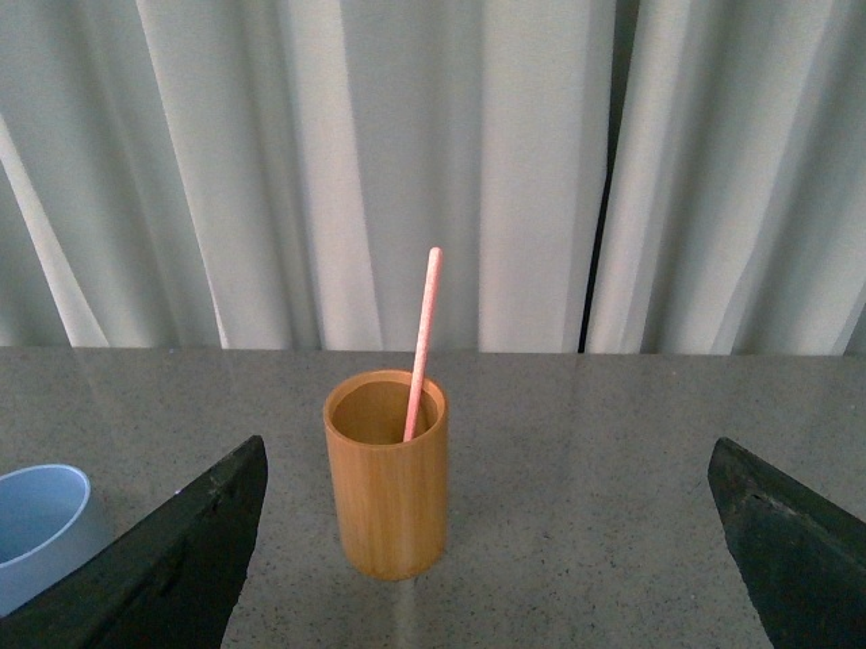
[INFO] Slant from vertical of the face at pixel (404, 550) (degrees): 3
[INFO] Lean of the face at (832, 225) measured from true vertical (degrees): 7
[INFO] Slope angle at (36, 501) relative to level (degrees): 81
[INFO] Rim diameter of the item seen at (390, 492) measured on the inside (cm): 7.5
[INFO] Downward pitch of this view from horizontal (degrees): 28
